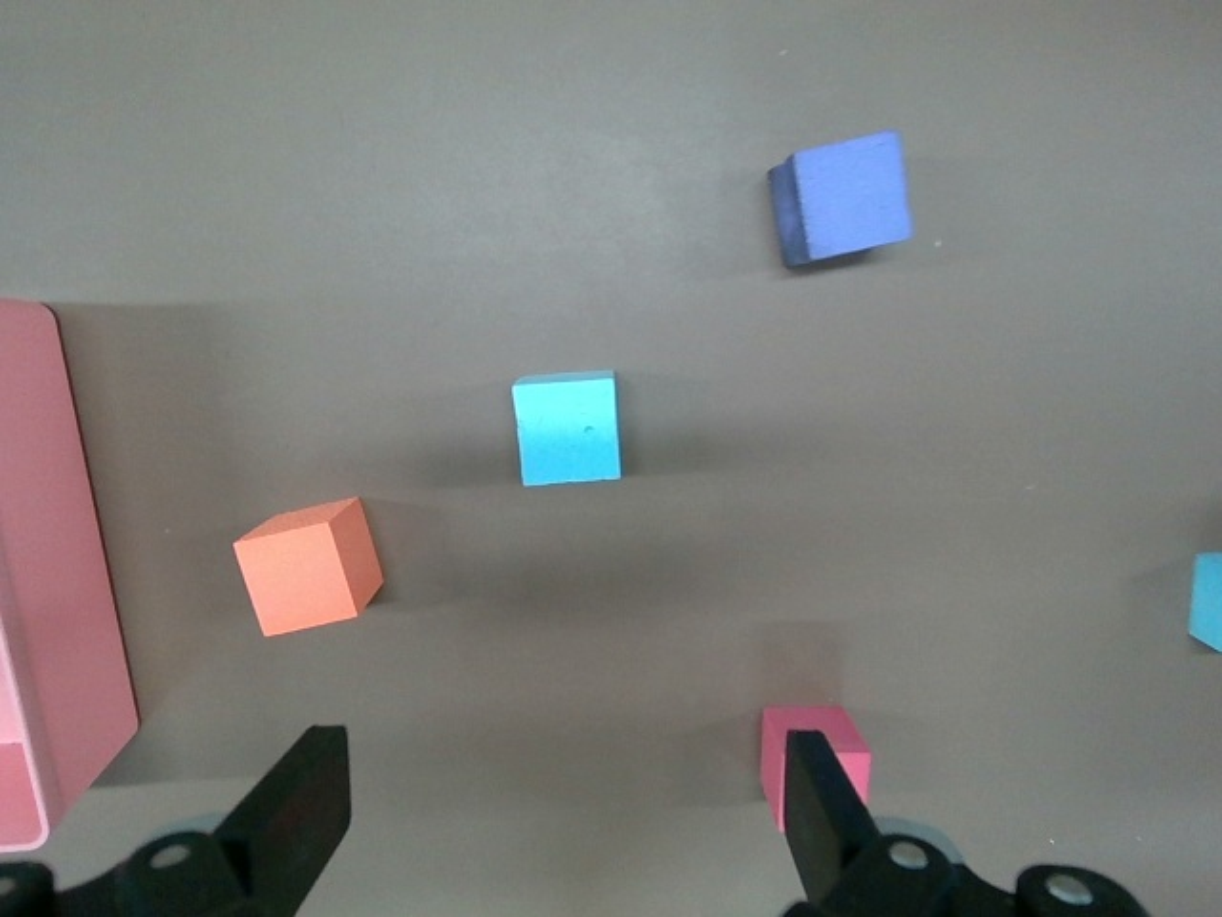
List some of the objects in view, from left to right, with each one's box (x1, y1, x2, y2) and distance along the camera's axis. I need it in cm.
pink box: [0, 300, 137, 852]; 44.7 cm
orange cube: [235, 497, 384, 636]; 44.1 cm
light blue cube: [512, 371, 622, 487]; 42.5 cm
blue cube: [769, 132, 913, 267]; 40.3 cm

